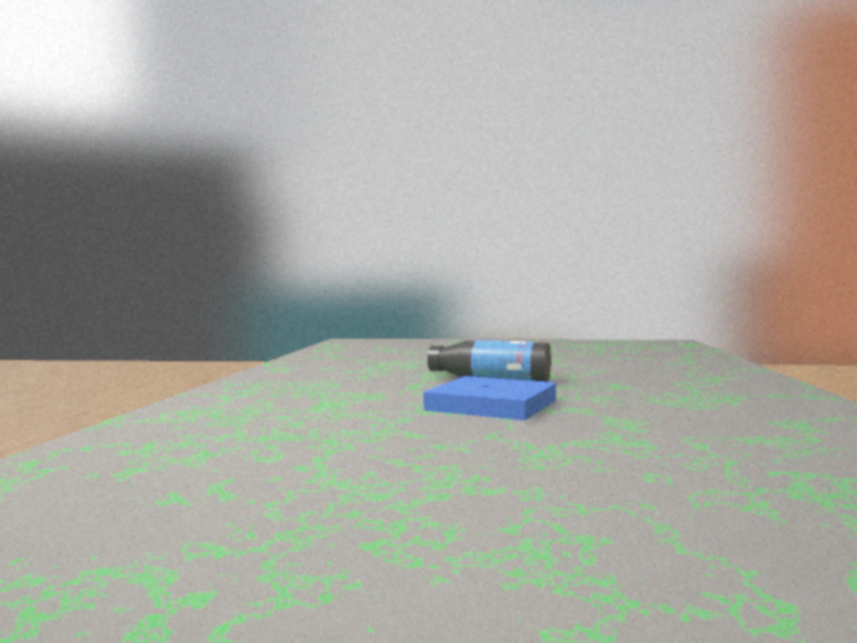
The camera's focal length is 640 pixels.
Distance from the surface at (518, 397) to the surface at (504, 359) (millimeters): 157 mm
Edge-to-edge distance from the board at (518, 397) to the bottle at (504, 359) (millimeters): 62 mm
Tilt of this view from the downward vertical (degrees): 86°
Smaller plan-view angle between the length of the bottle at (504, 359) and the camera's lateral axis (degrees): 21°
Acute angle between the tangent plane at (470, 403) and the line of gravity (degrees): 1°
